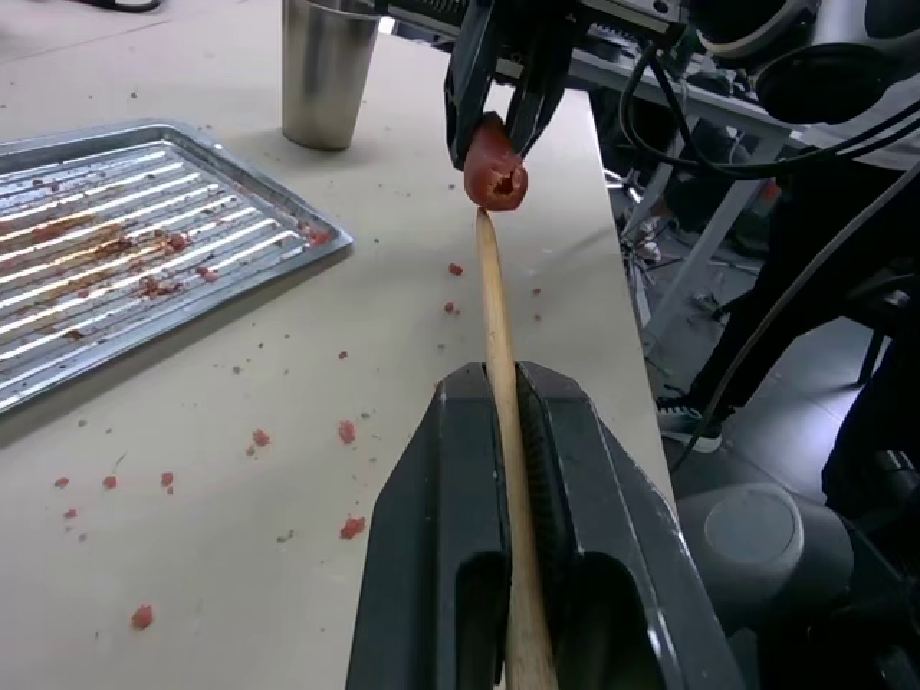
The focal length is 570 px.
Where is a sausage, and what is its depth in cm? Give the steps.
Pixel: (493, 168)
Endpoints: (466, 161), (522, 161)
Apparent size = 522 − 466 = 56 px
Actual size ≈ 1.7 cm
Depth = focal length × actual size ÷ apparent size = 570 × 1.7 ÷ 56 = 17.3 cm
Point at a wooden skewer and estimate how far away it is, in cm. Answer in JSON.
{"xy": [528, 667], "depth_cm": 6.4}
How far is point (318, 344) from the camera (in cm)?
24.1
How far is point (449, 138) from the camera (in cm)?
20.1
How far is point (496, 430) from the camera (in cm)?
7.4
